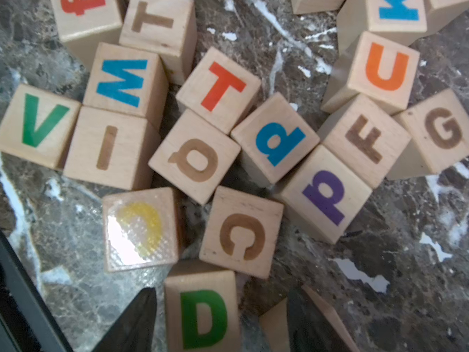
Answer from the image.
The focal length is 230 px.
### If a scanner swept across the photo starting from its left edge, which would it reach first, the brown letter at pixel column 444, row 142 or the letter block at pixel column 33, row 135?
The letter block.

### If a pointer moved straight across the picture from left to right, would it pass the letter block at pixel column 33, row 135 before the brown letter?
Yes.

